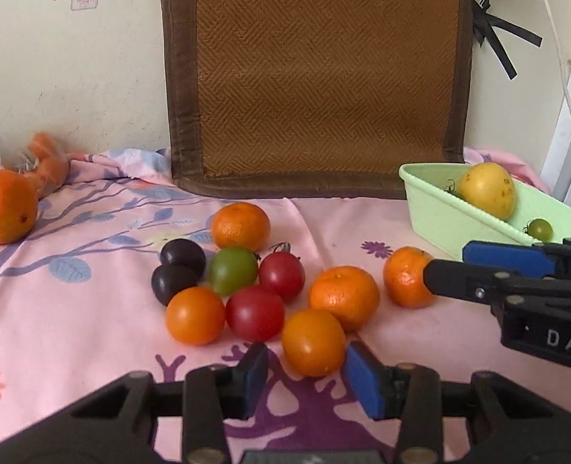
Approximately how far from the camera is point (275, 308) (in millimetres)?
176

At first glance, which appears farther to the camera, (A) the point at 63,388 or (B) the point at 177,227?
(B) the point at 177,227

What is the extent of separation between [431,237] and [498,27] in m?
0.389

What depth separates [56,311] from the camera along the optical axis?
182 millimetres

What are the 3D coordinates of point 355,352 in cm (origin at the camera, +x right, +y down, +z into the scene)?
(2.6, 4.5, 12.7)

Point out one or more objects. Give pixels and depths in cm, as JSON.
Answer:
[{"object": "pink sheet", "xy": [62, 345], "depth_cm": 16.1}, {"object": "orange tomato", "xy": [313, 343], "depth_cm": 15.3}]

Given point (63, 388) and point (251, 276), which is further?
point (251, 276)

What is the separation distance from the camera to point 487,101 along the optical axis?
47.3 centimetres

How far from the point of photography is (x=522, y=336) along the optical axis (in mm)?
107

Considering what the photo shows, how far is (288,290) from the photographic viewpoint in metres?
0.202

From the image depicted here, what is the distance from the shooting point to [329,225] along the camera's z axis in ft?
0.999

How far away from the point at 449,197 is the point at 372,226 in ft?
0.267

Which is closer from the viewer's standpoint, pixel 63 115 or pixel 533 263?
pixel 533 263

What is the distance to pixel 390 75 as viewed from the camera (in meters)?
0.406

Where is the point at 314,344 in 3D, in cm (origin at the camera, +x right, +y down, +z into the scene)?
(1.3, 4.9, 15.3)

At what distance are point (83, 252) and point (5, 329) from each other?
0.089 meters

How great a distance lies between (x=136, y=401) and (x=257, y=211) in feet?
0.603

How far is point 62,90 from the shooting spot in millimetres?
348
